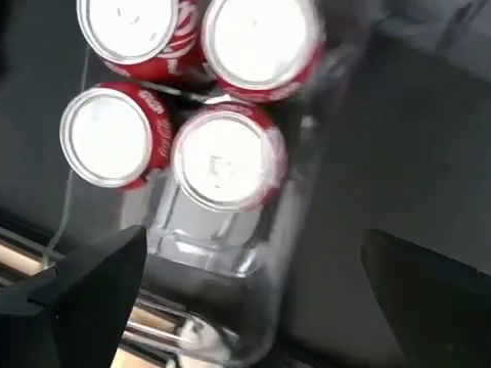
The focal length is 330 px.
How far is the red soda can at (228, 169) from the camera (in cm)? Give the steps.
Actual span ≈ 5.6 cm
Opposite edges: (228, 102), (228, 211)
Span in pixels = 211 − 102 = 109 px
Depth = focal length × actual span / span in pixels = 330 × 5.6 / 109 = 17.0 cm
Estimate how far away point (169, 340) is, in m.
0.324
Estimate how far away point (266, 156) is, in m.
0.169
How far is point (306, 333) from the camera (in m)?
0.328
